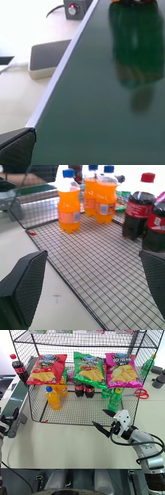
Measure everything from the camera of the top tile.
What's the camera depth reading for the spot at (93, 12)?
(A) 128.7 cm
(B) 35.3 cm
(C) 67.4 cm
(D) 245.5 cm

B

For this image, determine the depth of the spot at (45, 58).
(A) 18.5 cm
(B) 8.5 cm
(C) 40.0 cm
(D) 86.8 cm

C

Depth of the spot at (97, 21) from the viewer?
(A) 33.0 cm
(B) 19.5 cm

A

